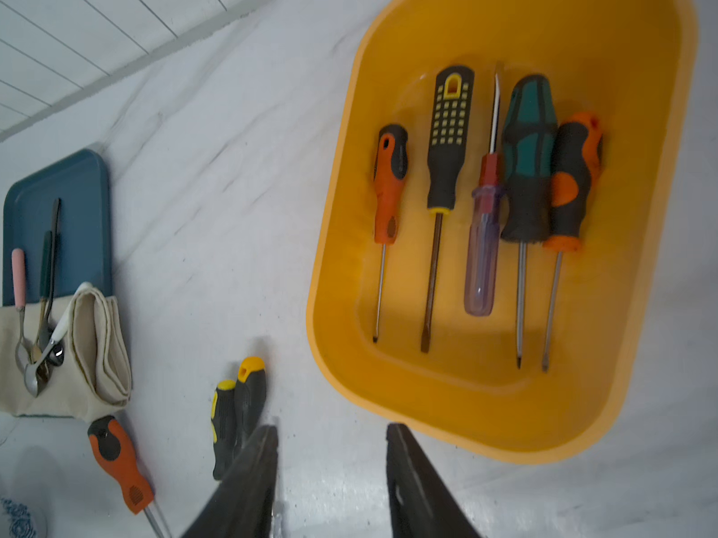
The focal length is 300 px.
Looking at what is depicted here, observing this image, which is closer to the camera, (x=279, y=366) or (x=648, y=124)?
(x=648, y=124)

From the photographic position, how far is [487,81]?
0.755 feet

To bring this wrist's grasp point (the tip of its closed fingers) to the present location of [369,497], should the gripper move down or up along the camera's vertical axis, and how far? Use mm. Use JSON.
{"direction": "down", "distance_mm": 119}

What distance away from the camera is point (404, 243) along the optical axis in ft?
0.80

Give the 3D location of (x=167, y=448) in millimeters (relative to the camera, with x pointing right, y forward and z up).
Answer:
(-203, 300, -177)

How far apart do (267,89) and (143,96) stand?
18.6cm

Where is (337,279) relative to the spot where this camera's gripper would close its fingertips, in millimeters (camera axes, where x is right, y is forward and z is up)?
(-8, 121, 44)

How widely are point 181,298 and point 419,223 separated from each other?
0.26 meters

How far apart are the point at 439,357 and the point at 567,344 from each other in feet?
0.26

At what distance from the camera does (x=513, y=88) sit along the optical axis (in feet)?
0.68

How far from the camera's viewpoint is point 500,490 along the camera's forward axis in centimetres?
21.7

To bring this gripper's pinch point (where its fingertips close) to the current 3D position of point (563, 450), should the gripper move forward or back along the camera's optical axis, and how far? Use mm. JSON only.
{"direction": "forward", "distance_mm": 58}

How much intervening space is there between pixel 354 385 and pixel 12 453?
1.792ft

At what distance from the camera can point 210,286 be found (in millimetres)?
299

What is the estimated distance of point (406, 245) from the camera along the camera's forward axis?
24.3 cm

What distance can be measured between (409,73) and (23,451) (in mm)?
639

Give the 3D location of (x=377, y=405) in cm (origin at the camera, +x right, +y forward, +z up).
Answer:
(1.0, 18.0, -7.6)

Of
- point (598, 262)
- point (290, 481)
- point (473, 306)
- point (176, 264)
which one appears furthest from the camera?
point (176, 264)

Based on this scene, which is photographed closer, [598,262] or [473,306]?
[598,262]

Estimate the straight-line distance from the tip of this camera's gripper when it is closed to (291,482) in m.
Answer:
0.21

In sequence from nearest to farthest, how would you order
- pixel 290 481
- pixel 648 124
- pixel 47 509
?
pixel 648 124
pixel 290 481
pixel 47 509

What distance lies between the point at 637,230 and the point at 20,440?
0.69 meters

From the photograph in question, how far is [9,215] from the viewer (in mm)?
410

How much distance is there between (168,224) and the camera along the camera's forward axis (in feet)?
1.06

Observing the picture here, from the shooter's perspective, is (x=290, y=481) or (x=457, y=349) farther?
(x=290, y=481)

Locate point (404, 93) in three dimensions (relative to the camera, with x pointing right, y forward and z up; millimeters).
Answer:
(35, 243, 130)

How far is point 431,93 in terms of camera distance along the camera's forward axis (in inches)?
9.51
